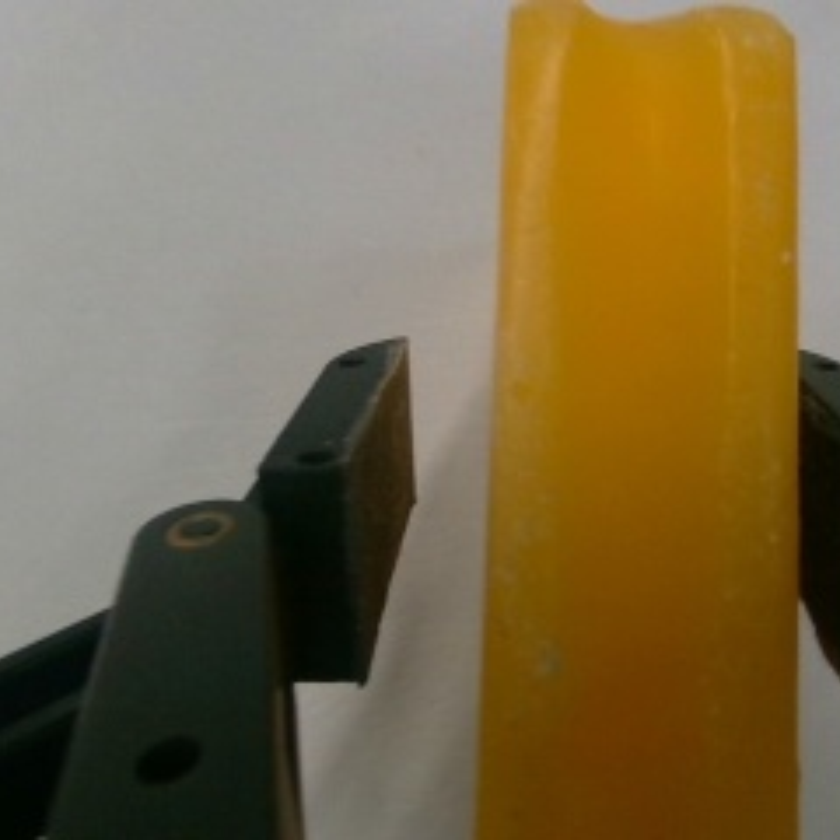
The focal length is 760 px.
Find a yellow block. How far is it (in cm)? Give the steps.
Position in the image: (638, 701)
Edge pixels: (495, 420), (796, 420)
Span in the image = 796 - 495 = 301 px
Physical span ~ 2.7 cm
Depth = focal length * physical span / span in the image = 760 * 2.7 / 301 = 6.8 cm
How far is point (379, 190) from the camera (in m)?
0.142
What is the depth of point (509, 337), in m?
0.073
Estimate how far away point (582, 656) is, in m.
0.068
